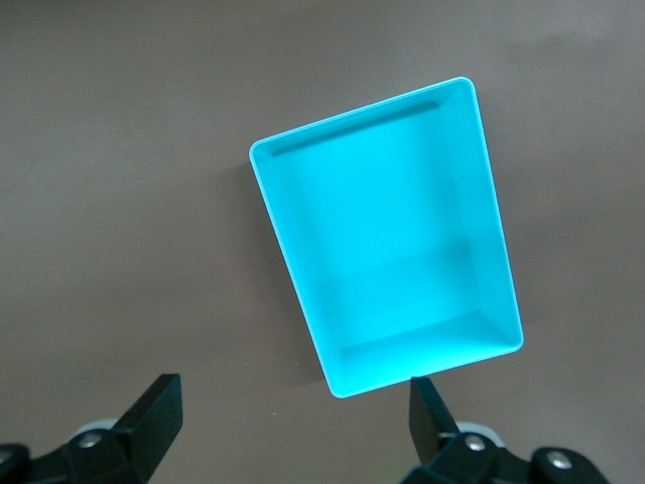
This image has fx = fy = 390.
How far should you strafe to line up with the turquoise bin seen at 483,231?
A) 20.4 cm right
B) 20.4 cm left
A

How far above or below the gripper's pointing line is the turquoise bin seen at 483,231 in the wrist camera image?
A) 3.9 cm up
B) 3.9 cm down
A

Please tell me the depth of the turquoise bin seen at 483,231 as seen from the camera.
A) 87.8 cm
B) 46.7 cm
C) 165.1 cm
B

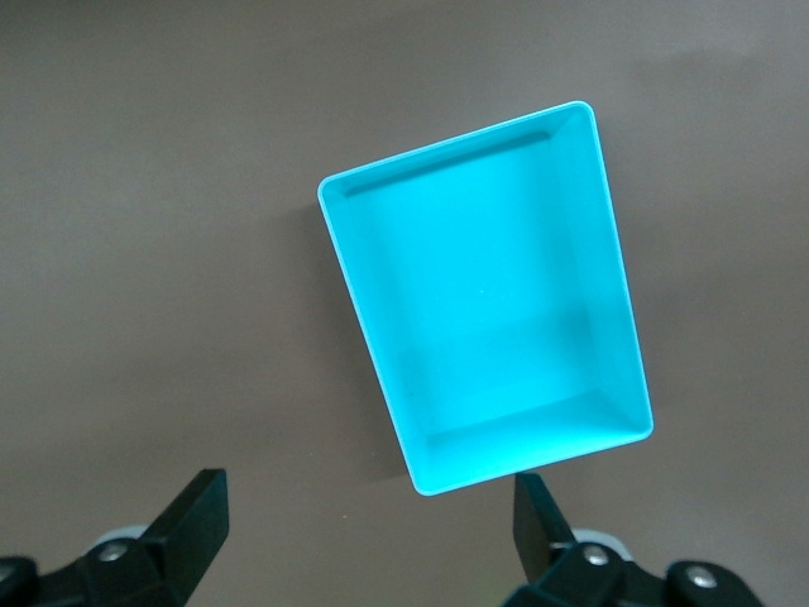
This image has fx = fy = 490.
How far should you strafe to line up with the turquoise bin seen at 494,318?
A) 11.1 cm left
B) 11.1 cm right
B

Please tell me the depth of the turquoise bin seen at 494,318 as seen from the camera.
A) 32.4 cm
B) 91.6 cm
C) 154.0 cm
D) 54.5 cm
D

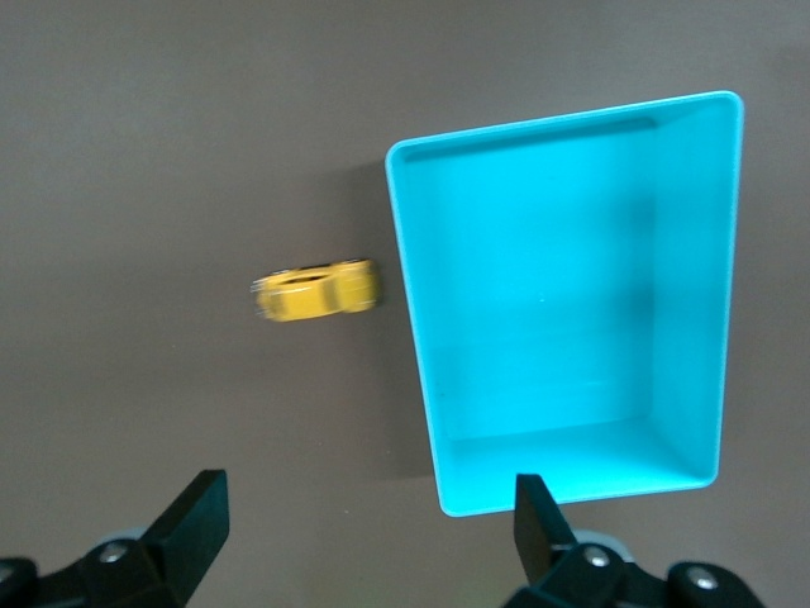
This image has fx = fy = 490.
How far should you strafe to line up with the bin seen at 557,316?
A) 15.9 cm left
B) 15.9 cm right
B

Please tell me the depth of the car seen at 317,291 as seen from the camera.
A) 40.7 cm
B) 78.0 cm
A

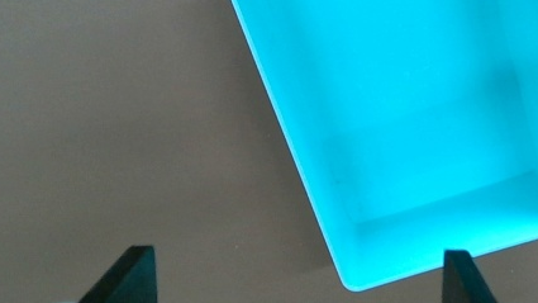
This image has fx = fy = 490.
How far should you strafe to line up with the bin seen at 415,91?
A) 9.8 cm left
B) 9.8 cm right
B

Please tell me the depth of the bin seen at 415,91 as seen from the camera.
A) 113.1 cm
B) 167.6 cm
C) 76.3 cm
D) 51.4 cm
D

